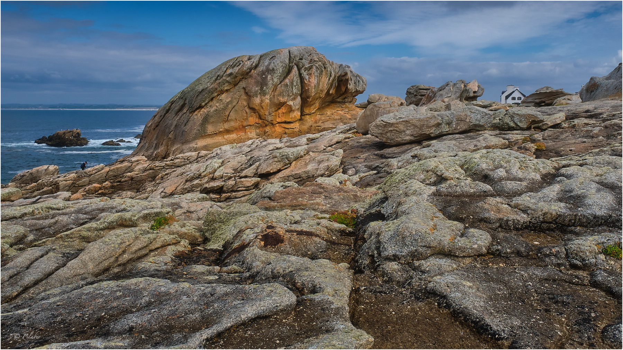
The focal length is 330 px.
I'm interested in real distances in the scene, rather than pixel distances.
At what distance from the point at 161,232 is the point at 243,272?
19.5 ft

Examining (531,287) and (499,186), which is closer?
(531,287)

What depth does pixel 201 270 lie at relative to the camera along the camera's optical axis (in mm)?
11445

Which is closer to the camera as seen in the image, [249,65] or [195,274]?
[195,274]

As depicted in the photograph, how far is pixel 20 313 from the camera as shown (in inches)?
315

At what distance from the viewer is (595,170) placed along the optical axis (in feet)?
48.1

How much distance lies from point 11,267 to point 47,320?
5.34 meters

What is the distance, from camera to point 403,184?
54.7 ft

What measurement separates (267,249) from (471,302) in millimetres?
6856

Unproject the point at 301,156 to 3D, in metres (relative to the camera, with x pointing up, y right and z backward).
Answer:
(1.57, -0.85, -28.36)

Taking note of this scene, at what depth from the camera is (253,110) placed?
44375mm

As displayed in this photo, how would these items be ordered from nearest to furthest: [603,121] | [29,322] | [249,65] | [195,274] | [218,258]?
[29,322] < [195,274] < [218,258] < [603,121] < [249,65]

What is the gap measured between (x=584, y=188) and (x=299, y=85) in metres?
37.9

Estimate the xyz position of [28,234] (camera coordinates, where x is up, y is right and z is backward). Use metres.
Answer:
(-2.61, -12.37, -14.40)

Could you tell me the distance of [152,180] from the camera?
3609 centimetres

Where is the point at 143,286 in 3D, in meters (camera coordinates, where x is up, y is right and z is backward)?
(-3.17, -4.75, -9.32)

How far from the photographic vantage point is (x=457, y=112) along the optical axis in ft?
89.1

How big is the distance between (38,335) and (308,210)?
1171cm

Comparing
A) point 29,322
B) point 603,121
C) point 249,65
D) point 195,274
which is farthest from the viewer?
point 249,65

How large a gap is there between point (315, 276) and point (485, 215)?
22.9 feet

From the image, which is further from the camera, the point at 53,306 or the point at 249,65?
the point at 249,65

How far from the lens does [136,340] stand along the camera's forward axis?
6.87m

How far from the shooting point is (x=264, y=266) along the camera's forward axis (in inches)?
429
